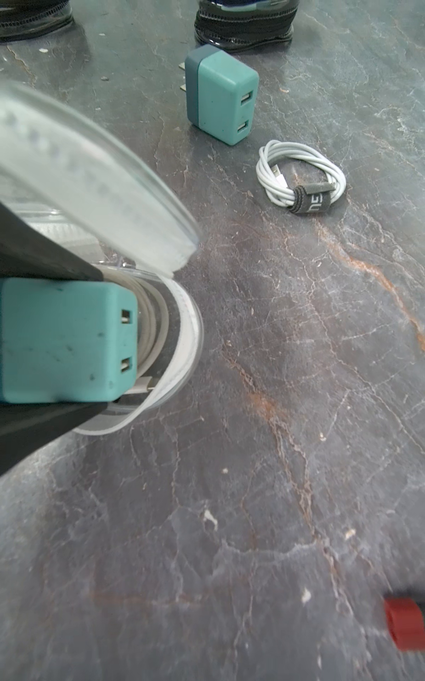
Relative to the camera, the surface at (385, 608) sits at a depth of 0.099 m.
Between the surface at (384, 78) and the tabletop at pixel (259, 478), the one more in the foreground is the tabletop at pixel (259, 478).
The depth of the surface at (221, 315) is 0.143 m.
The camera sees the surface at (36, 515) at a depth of 0.106 m.
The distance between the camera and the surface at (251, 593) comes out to 0.100 m.
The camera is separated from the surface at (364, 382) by 0.133 m.
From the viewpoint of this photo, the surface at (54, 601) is 0.096 m away.
